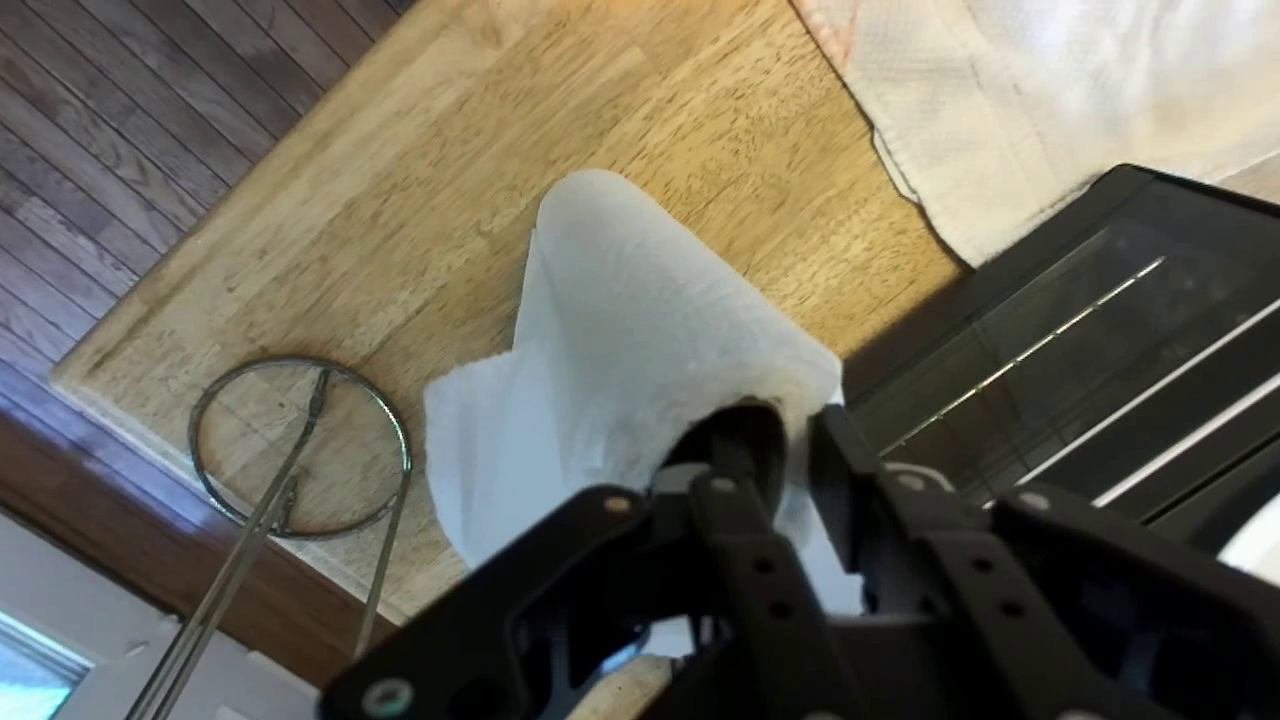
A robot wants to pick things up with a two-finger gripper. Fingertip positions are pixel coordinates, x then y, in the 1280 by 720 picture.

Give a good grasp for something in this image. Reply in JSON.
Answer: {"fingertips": [[257, 471], [307, 494]]}

